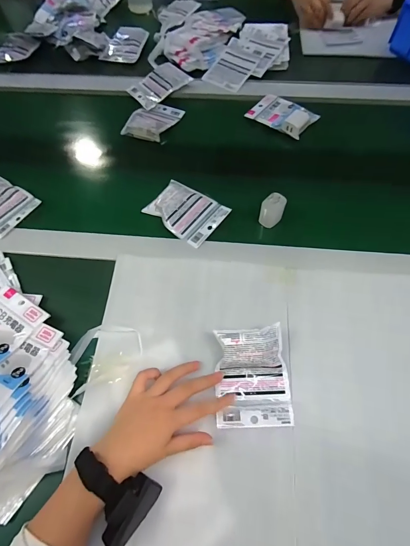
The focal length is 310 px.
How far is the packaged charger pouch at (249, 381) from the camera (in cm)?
40.7
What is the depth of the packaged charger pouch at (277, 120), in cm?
67.4
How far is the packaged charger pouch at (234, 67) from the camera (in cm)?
74.9
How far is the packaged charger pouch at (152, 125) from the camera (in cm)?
68.7
